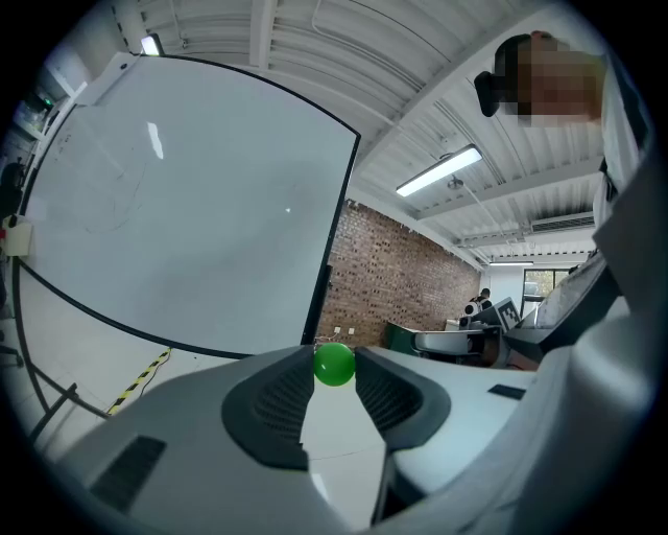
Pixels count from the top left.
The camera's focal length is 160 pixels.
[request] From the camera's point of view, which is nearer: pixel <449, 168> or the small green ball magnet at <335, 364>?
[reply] It looks like the small green ball magnet at <335, 364> is nearer.
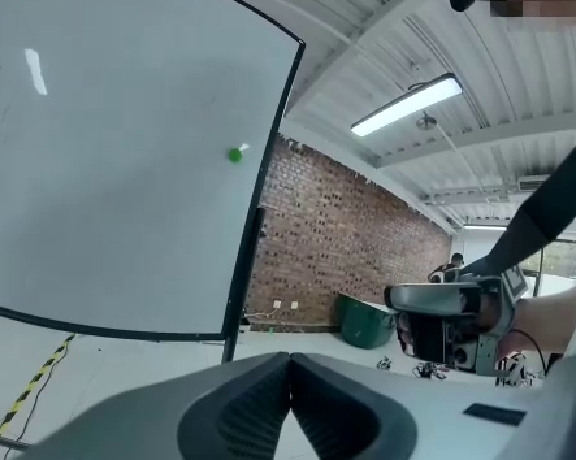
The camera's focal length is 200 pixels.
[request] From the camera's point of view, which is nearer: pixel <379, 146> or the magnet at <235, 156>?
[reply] It looks like the magnet at <235, 156> is nearer.
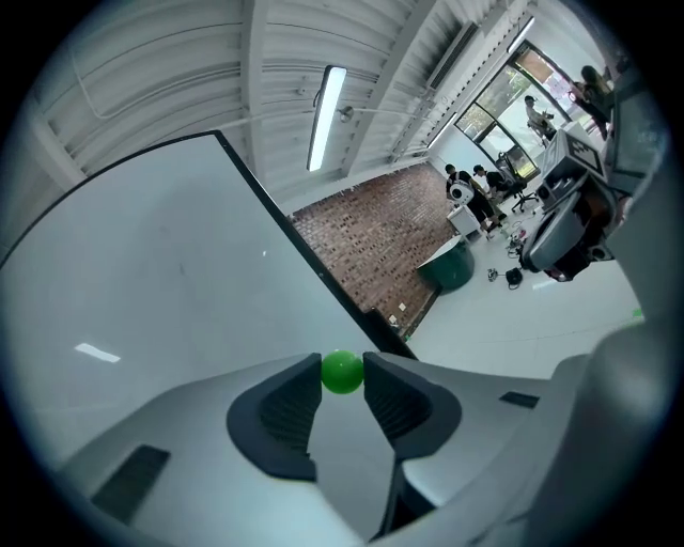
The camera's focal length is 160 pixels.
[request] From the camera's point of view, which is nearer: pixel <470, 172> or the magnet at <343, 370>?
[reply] It looks like the magnet at <343, 370> is nearer.
